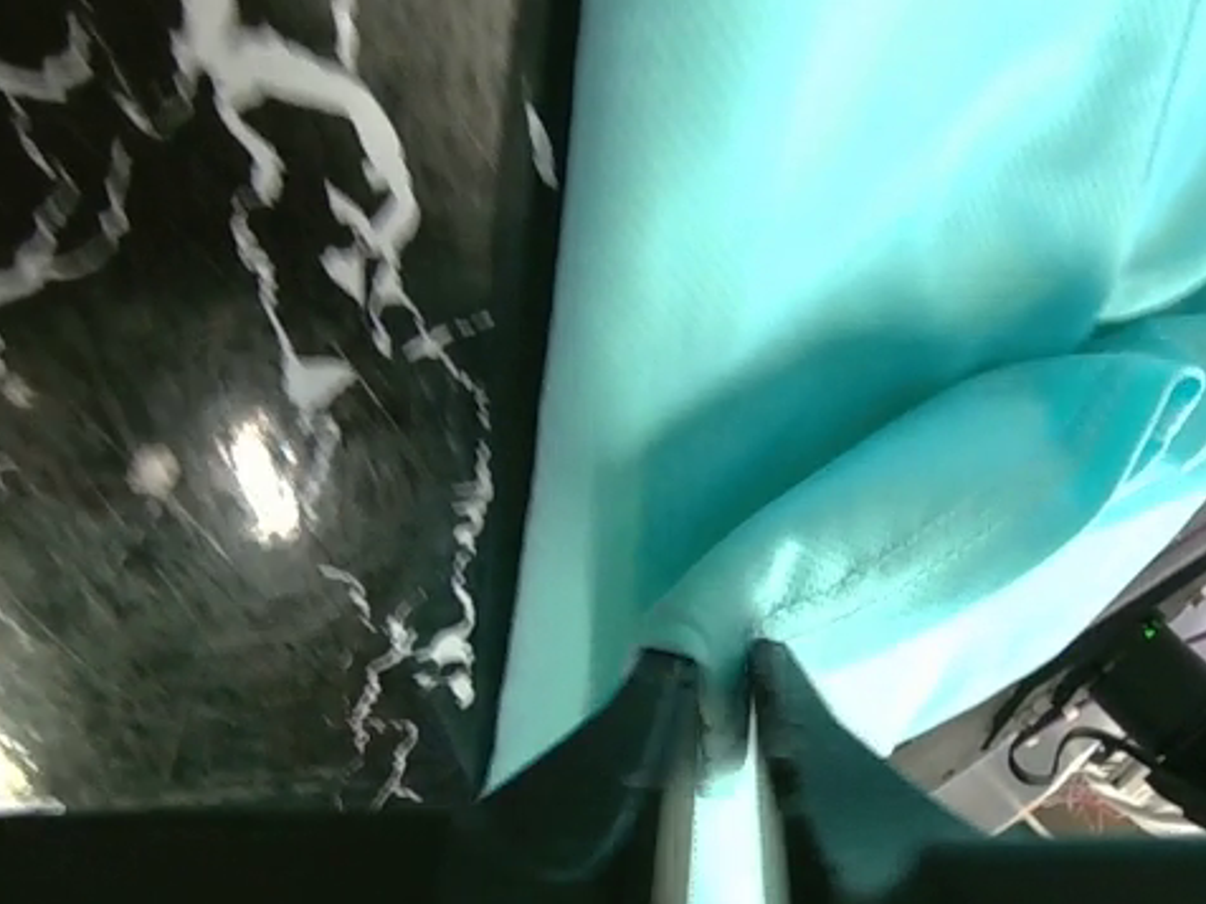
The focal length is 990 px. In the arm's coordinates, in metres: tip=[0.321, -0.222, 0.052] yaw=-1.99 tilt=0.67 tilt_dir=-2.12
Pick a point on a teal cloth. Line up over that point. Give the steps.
Teal cloth: at (928, 191)
Where the gripper would land: (725, 658)
Gap right in the image ≈ 0.059 m
Gap up in the image ≈ 0.042 m
Image right, in the arm's axes = (cos(yaw), sin(yaw)) = (cos(-1.99), sin(-1.99)) = (-0.407, -0.913)
Image up, in the arm's axes = (-sin(yaw), cos(yaw)) = (0.913, -0.407)
Move = gap right × image right + gap up × image up = 0.059 × (-0.407, -0.913) + 0.042 × (0.913, -0.407) = (0.014, -0.071) m
Target = tip + move = (0.321, -0.222) + (0.014, -0.071) = (0.335, -0.293) m
Distance to move = √(0.014² + (-0.071)²) = 0.072 m
Lined up already (within 0.02 m)? 0.072 ≥ 0.02, so no
